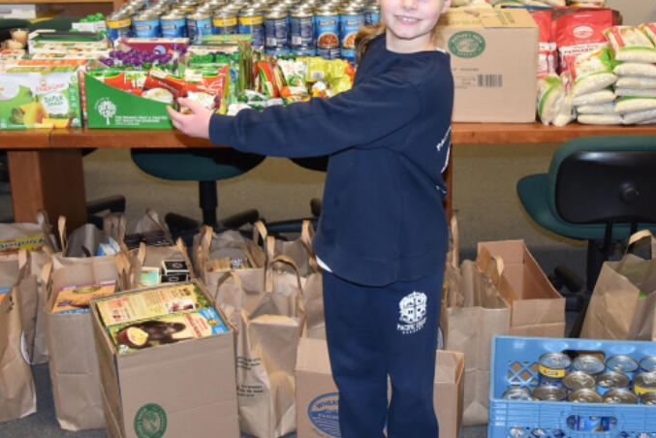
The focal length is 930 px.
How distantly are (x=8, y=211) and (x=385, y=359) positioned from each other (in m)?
2.56

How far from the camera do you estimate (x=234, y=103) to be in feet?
8.77

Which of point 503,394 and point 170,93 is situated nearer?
point 503,394

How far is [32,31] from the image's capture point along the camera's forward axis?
3.31m

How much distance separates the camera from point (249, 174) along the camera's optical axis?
4.49m

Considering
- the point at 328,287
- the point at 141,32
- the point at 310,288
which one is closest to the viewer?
the point at 328,287

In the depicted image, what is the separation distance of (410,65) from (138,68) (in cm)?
123

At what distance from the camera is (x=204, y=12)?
10.5 ft

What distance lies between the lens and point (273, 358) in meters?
2.43

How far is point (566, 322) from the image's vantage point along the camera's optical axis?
307cm

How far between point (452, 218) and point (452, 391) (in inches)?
26.6

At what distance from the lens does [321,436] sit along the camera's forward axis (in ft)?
7.68

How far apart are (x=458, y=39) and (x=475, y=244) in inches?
46.5

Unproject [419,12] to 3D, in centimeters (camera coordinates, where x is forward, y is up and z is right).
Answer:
(176, 40, 17)

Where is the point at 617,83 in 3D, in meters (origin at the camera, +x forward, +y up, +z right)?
(2.76, 0.41, 0.89)

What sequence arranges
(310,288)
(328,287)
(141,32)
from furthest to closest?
1. (141,32)
2. (310,288)
3. (328,287)

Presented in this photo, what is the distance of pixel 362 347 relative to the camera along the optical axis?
2003 mm

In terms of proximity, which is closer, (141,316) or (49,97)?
(141,316)

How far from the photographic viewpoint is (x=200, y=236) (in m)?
2.84

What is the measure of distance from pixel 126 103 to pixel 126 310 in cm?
71

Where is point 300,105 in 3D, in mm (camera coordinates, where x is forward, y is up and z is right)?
(1764, 217, -51)

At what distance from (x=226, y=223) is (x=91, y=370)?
4.26 ft

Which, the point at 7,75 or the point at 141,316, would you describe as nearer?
the point at 141,316
